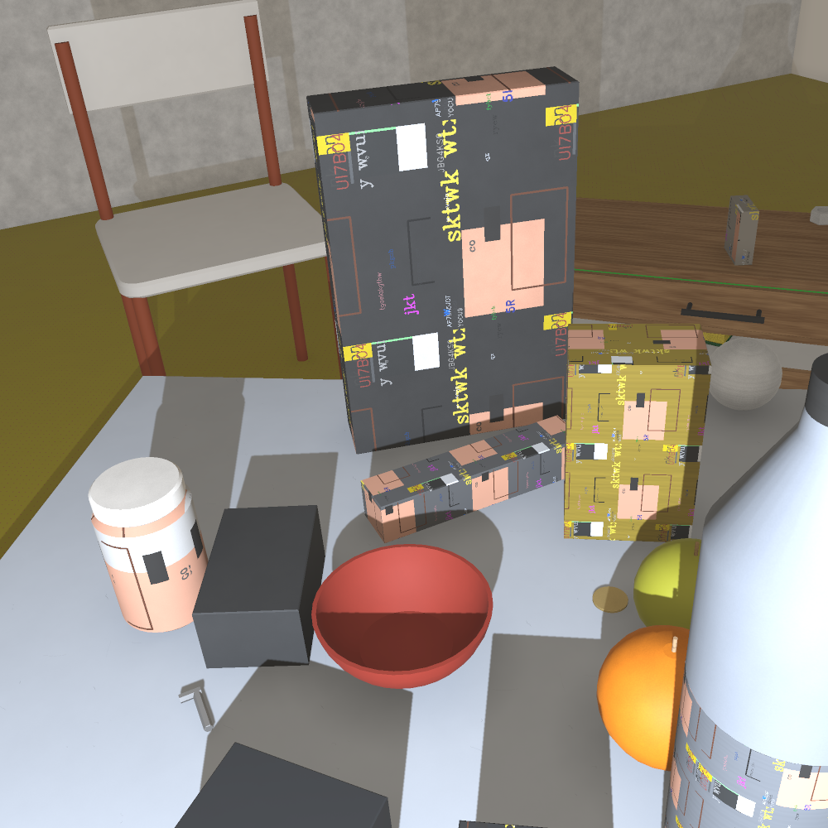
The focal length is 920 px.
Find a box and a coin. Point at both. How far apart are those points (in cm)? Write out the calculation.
Box: pixel (633, 430), depth: about 65.9 cm
Coin: pixel (610, 599), depth: about 66.1 cm
Difference across the image: about 12.3 cm
Depth difference = 66.1 - 65.9 = 0.2 cm
Straight-line distance = sqrt(difference across the image^2 + depth difference^2) = sqrt(12.3^2 + 0.2^2) = 12.3 cm
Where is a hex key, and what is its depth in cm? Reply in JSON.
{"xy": [199, 706], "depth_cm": 60.1}
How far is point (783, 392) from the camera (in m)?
0.88
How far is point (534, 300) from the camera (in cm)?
79.0
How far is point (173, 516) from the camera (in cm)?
62.3
